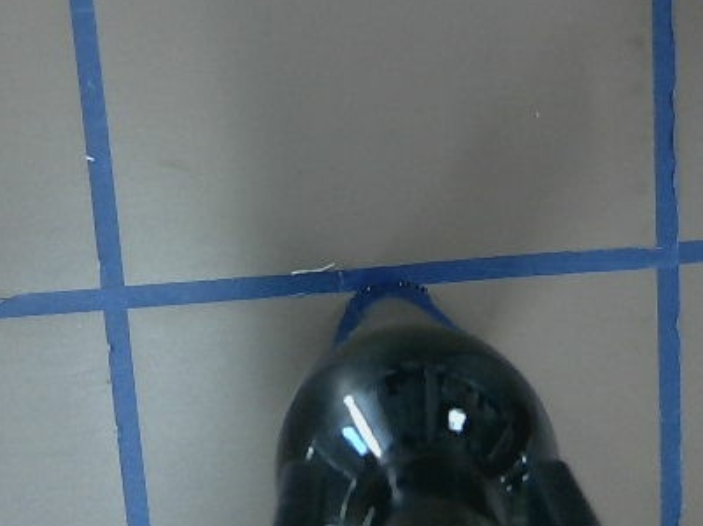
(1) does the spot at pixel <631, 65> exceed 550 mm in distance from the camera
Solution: no
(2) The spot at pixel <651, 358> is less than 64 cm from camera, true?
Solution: yes
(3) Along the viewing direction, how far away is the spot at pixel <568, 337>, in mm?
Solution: 360 mm
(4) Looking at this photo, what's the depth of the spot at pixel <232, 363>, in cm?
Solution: 36.2 cm
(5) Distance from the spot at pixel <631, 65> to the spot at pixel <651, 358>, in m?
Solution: 0.129 m
